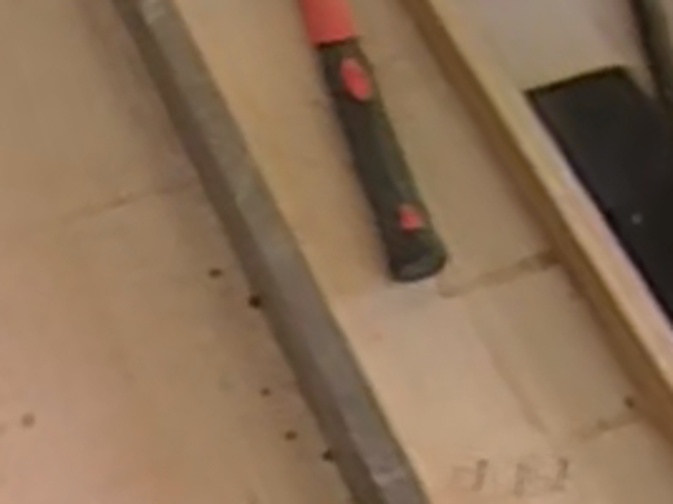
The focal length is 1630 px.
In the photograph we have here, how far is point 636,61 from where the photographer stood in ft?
2.855

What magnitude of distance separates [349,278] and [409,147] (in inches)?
3.45

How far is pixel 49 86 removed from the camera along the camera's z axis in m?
0.825

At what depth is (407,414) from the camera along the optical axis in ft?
2.289

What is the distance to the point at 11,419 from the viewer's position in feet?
2.354

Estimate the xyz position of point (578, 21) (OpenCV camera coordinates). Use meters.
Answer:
(0.130, -0.124, 0.886)

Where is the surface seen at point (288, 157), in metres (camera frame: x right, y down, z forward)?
(-0.023, -0.045, 0.782)

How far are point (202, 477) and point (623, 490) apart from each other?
180 millimetres

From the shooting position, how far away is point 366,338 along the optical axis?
0.718 metres

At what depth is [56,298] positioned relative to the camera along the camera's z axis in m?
0.753

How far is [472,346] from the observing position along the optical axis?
2.412 ft

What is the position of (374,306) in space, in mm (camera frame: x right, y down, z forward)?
(17, 24, 734)

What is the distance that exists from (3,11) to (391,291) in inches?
10.60

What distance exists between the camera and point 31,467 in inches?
27.68

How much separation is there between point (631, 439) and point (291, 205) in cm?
18.7

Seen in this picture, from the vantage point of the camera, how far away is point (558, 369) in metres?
0.738

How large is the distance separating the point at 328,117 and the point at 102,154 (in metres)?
0.114

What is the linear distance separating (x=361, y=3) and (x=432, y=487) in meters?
0.284
